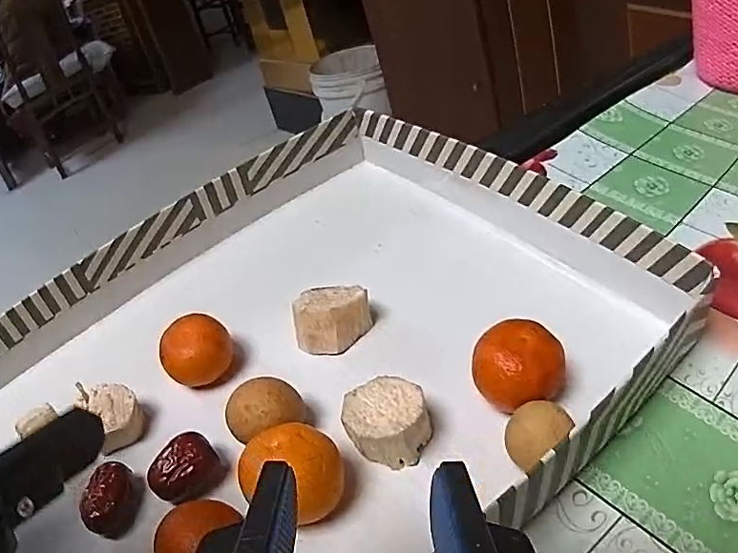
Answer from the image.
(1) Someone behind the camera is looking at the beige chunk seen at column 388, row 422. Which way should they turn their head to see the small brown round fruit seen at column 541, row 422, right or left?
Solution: right
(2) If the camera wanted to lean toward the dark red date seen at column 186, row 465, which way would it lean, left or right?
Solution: left
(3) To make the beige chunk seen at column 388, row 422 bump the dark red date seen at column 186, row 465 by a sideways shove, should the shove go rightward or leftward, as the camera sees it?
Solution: leftward
